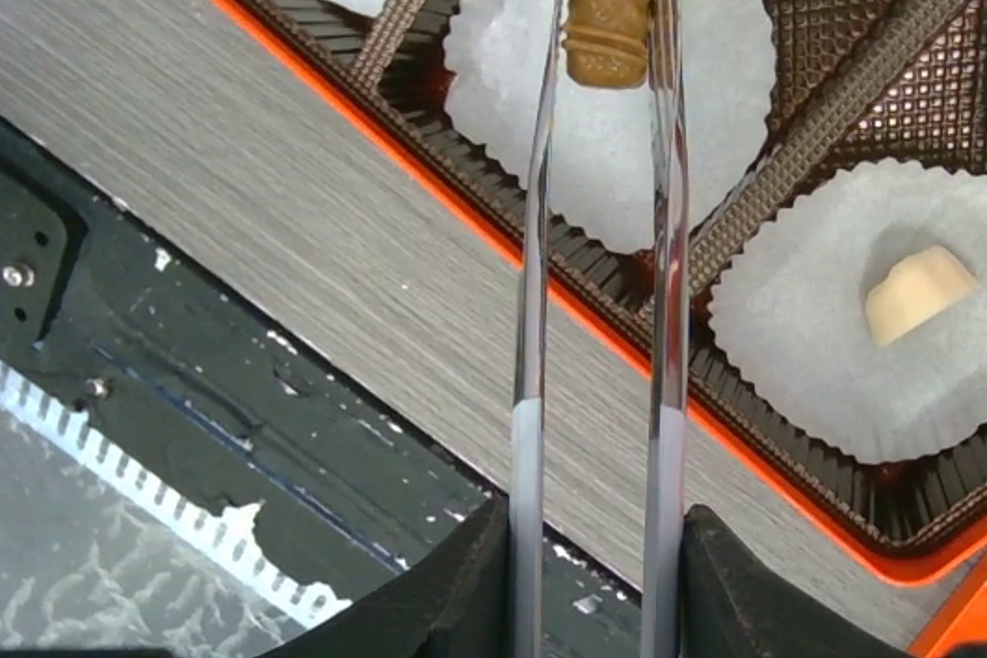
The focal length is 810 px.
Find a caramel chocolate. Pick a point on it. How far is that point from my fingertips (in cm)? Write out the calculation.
Where the fingertips would meet: at (592, 520), depth ~ 14.9 cm
Caramel chocolate: at (621, 2), depth ~ 16.9 cm
Forward = object depth - fingertip depth = 16.9 - 14.9 = 2.0 cm
Right of the fingertips ~ 0.6 cm
Down from the fingertips ~ -10.7 cm
Distance = sqrt(forward**2 + right**2 + down**2) = sqrt(2.0**2 + 0.6**2 + (-10.7)**2) = 10.9 cm
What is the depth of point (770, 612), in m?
0.091
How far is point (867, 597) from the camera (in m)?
0.298
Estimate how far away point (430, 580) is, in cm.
10.3
